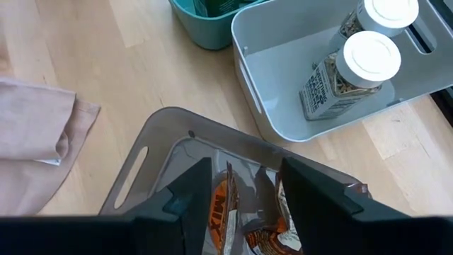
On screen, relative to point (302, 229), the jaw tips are higher.
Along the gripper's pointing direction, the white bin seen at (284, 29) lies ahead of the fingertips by 20 centimeters.
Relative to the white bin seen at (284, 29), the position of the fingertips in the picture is lower.
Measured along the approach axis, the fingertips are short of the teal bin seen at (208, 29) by 17 centimeters.
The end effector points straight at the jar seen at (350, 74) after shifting 9 centimeters to the right and 3 centimeters up.
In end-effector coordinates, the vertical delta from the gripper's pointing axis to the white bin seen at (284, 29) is 7 centimeters up.
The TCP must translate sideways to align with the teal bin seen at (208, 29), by 3 centimeters to the left.
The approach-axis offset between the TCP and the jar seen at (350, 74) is 9 centimeters.
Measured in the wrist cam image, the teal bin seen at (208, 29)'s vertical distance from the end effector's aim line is 7 centimeters up.
